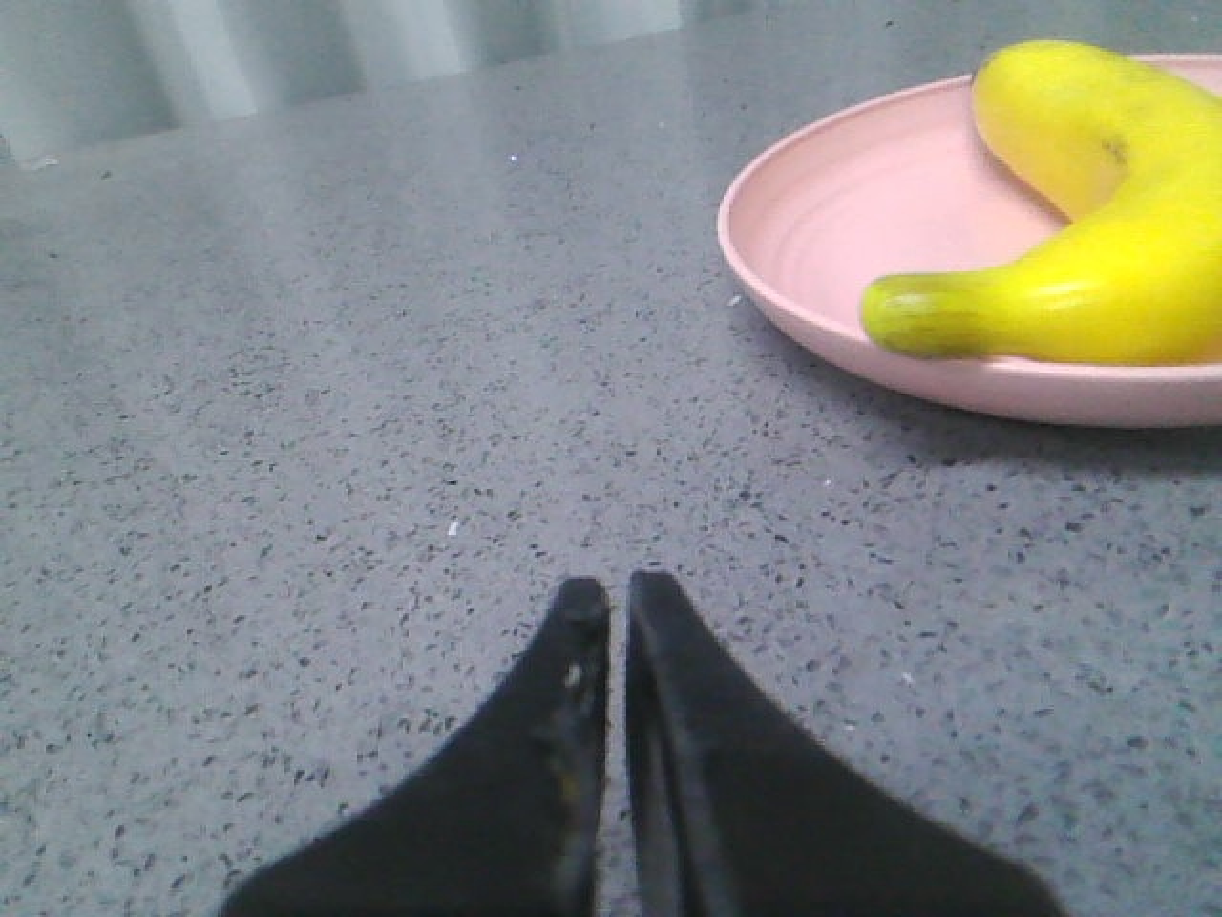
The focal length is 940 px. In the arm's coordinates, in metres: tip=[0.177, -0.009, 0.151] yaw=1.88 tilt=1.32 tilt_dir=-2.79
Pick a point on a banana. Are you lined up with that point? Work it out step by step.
Banana: pixel (1087, 247)
Where the gripper would land if lowered straight down: (644, 886)
Offset right in the image ~ 0.098 m
Offset up in the image ~ 0.101 m
Image right, in the arm's axes = (cos(yaw), sin(yaw)) = (cos(1.88), sin(1.88)) = (-0.304, 0.953)
Image up, in the arm's axes = (-sin(yaw), cos(yaw)) = (-0.953, -0.304)
Move = offset right * image right + offset up * image up = 0.098 * (-0.304, 0.953) + 0.101 * (-0.953, -0.304) = (-0.126, 0.063) m
Target = tip + move = (0.177, -0.009) + (-0.126, 0.063) = (0.051, 0.054) m
Length of the move = sqrt((-0.126)**2 + 0.063**2) = 0.141 m
Lined up (within 0.02 m)? 0.141 >= 0.02, so no
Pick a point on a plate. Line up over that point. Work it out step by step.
Plate: pixel (842, 211)
Where the gripper would land if lowered straight down: (644, 886)
Offset right in the image ~ 0.075 m
Offset up in the image ~ 0.222 m
Image right, in the arm's axes = (cos(yaw), sin(yaw)) = (cos(1.88), sin(1.88)) = (-0.304, 0.953)
Image up, in the arm's axes = (-sin(yaw), cos(yaw)) = (-0.953, -0.304)
Move = offset right * image right + offset up * image up = 0.075 * (-0.304, 0.953) + 0.222 * (-0.953, -0.304) = (-0.234, 0.004) m
Target = tip + move = (0.177, -0.009) + (-0.234, 0.004) = (-0.057, -0.005) m
Length of the move = sqrt((-0.234)**2 + 0.004**2) = 0.234 m
Lined up already (within 0.02 m)? 0.234 >= 0.02, so no
